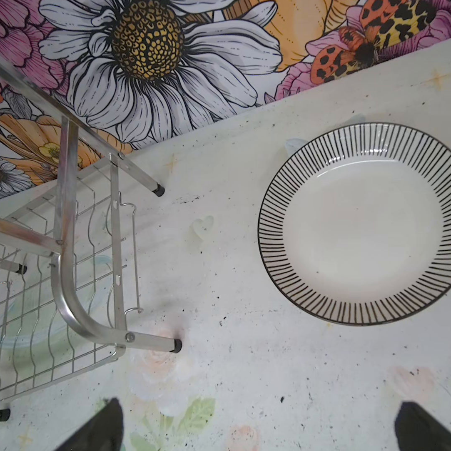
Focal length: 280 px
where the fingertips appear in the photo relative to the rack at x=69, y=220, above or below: Below.
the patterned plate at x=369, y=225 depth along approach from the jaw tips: 22.4 centimeters.
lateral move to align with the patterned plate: 12.2 centimeters to the right.
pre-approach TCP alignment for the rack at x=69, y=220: 17.5 centimeters to the left and 0.0 centimeters up.
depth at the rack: 26.1 centimeters.
